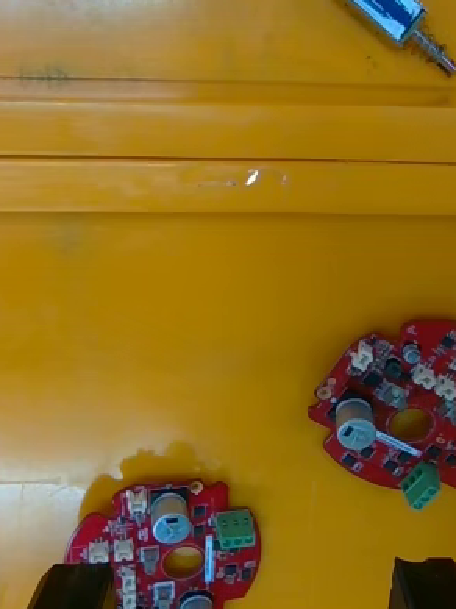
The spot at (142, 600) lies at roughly 29.1 centimetres from the camera.
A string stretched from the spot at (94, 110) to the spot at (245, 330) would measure 12.0 centimetres.
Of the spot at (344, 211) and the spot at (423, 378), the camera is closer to the spot at (344, 211).
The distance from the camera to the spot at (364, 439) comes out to 25.3 centimetres.
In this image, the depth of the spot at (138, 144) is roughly 17.0 centimetres.
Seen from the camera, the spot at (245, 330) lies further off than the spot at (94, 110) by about 9.2 centimetres.
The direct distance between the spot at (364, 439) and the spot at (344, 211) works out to 11.5 centimetres.
